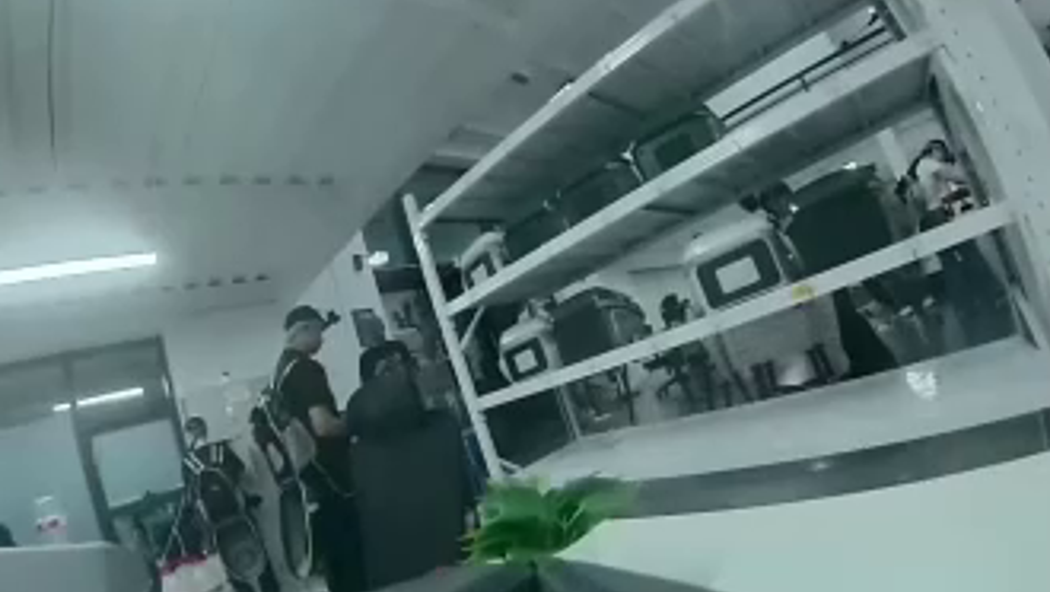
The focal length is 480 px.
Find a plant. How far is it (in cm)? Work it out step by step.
Position in the image: (542, 514)
Edges: (478, 520), (606, 520)
Size in the image = 606 − 478 = 128 px
True size ≈ 12.6 cm
Depth = focal length × true size ÷ size in the image = 480 × 12.6 ÷ 128 = 47.2 cm
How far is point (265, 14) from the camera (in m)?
1.678
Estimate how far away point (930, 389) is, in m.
1.119
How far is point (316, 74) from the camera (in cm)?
217.5
